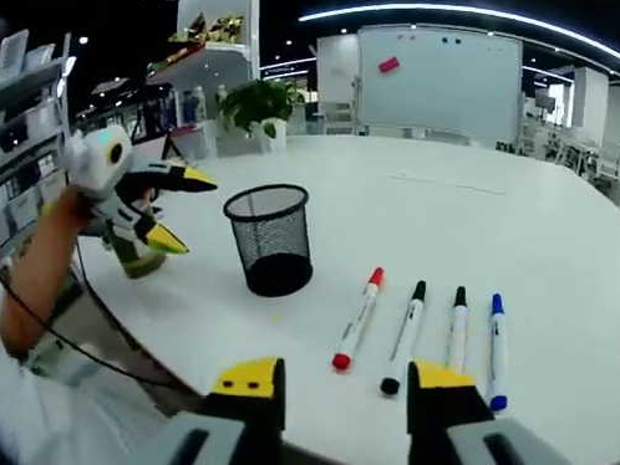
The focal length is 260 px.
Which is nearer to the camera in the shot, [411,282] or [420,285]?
[420,285]

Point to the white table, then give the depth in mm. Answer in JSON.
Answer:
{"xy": [560, 249], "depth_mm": 270}

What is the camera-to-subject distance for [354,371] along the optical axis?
0.187m

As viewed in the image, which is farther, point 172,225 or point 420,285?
point 172,225

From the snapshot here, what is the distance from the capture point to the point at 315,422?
0.496 ft

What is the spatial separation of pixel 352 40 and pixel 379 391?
545.1 centimetres

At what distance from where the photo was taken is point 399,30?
1.021 meters

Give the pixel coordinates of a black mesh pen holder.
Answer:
[270, 238]

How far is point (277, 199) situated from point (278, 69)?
18.900 ft

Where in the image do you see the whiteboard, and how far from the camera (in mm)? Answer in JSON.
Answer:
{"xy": [440, 83], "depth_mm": 1070}

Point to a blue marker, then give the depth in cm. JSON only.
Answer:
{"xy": [497, 349], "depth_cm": 16.2}

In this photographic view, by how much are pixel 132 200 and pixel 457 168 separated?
0.769 meters

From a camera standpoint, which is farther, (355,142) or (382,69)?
(382,69)

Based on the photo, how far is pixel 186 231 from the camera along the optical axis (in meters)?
0.443

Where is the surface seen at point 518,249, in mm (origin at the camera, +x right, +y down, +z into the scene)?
(298, 24, 292)

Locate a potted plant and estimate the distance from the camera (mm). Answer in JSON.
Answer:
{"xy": [259, 106], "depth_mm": 917}

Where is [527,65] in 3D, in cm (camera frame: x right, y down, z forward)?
(410.8, -344.5, 302.7)

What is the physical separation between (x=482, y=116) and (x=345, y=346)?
1.378m

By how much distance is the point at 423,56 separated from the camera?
3.393 feet

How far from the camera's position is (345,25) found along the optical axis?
384.2 centimetres

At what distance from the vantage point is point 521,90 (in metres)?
0.850

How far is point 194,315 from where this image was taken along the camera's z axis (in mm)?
260

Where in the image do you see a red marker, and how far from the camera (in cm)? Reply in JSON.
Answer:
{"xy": [359, 317], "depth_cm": 22.0}
